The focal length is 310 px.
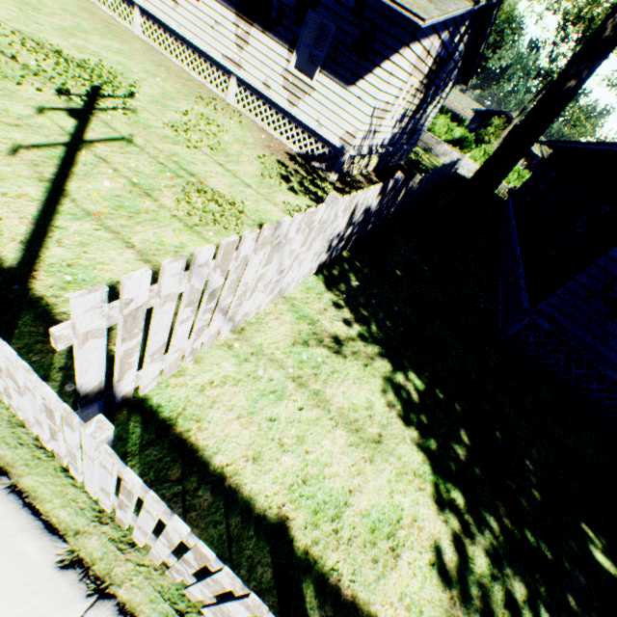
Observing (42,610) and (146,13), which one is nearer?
(42,610)

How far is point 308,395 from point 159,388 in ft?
6.25

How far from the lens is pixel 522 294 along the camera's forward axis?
832 cm

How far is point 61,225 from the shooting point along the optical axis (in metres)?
4.41

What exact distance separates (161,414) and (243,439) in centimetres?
93

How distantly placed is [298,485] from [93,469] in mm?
2073

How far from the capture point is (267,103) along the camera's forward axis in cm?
1092

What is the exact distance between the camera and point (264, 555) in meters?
2.88

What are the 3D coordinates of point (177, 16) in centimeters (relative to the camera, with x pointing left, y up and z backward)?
(468, 1045, -1105)

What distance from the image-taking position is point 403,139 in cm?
1480

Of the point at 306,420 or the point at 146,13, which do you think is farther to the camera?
the point at 146,13

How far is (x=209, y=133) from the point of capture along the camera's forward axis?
878 cm

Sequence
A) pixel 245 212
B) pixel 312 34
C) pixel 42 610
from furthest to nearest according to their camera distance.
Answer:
pixel 312 34, pixel 245 212, pixel 42 610

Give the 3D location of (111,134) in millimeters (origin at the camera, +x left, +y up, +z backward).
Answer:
(4214, 3719, -6594)

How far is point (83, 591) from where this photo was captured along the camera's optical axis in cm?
220

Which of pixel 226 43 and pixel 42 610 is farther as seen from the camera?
pixel 226 43

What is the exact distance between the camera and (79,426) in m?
1.95

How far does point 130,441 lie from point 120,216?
3.71 meters

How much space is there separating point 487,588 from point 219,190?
26.2 ft

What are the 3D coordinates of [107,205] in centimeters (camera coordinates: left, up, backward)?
(331, 169, -508)

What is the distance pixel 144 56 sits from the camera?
36.1 feet

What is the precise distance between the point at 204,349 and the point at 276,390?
1.08m

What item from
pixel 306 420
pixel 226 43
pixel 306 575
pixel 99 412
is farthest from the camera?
pixel 226 43
